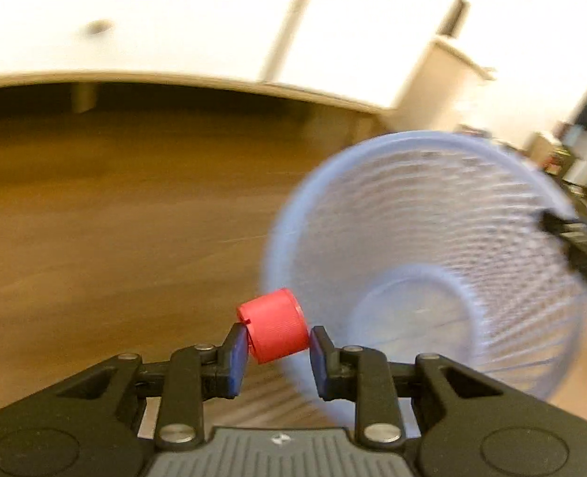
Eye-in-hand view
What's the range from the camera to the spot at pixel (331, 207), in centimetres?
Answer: 29.3 cm.
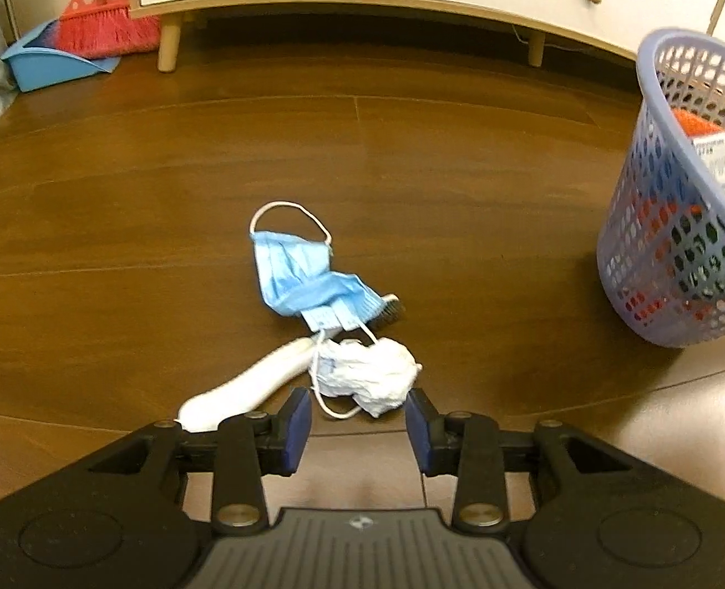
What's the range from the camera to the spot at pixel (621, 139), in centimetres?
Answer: 54.6 cm.
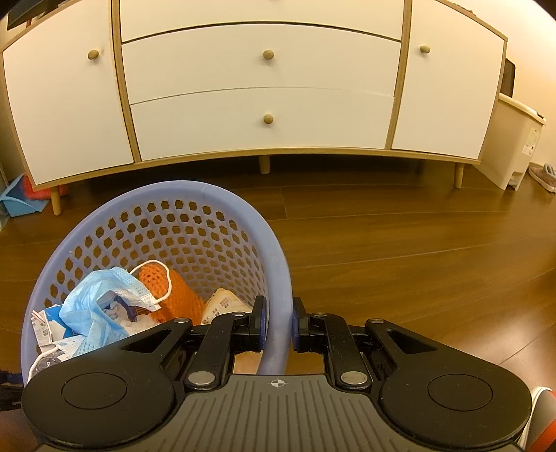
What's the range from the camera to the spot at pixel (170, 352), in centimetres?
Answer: 6.7 cm.
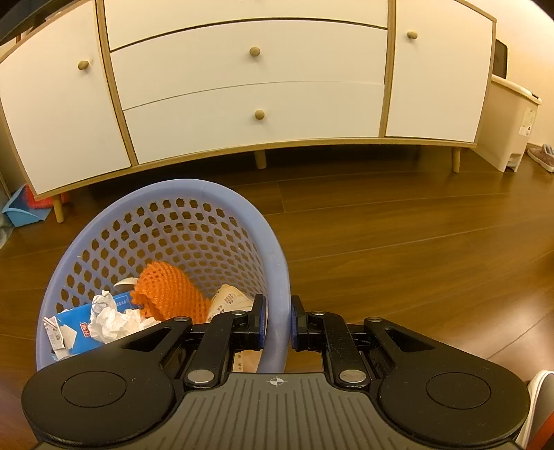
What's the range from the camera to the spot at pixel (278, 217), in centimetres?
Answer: 56.2 cm.
